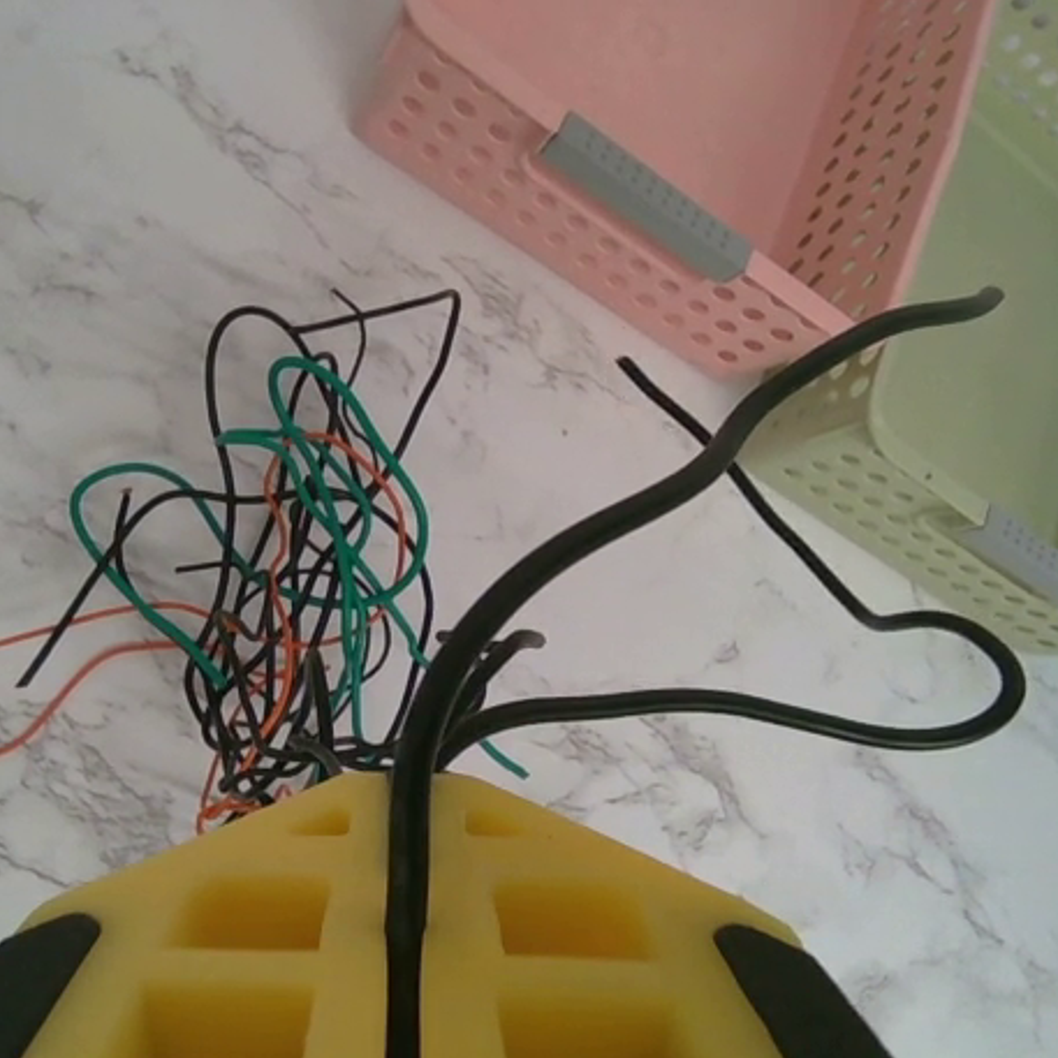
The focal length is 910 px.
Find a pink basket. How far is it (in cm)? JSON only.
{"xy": [718, 160], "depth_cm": 41.3}
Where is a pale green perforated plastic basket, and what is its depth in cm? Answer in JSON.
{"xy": [975, 450], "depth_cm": 44.9}
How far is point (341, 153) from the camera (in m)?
0.349
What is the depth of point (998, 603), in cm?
40.2
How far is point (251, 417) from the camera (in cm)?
32.3
